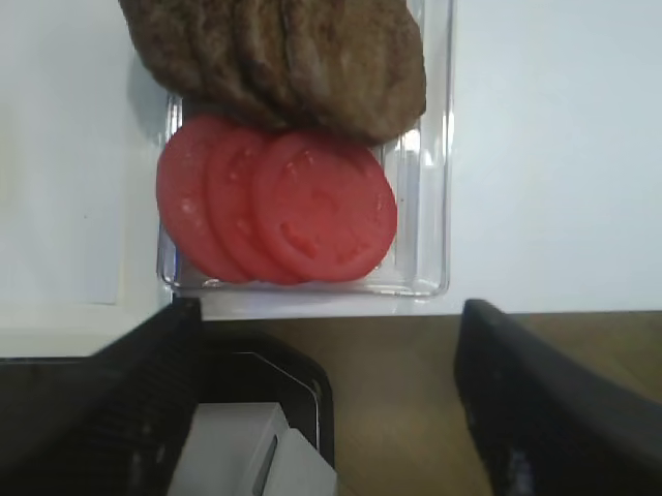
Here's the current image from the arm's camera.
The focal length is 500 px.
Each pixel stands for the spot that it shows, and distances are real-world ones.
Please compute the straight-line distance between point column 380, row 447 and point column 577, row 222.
93.5 centimeters.
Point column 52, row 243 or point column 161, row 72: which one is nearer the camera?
Point column 161, row 72.
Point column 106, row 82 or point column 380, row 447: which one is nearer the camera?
Point column 106, row 82.
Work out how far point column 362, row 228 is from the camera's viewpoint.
25.8 centimeters.
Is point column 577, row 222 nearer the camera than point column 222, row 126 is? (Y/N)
N.
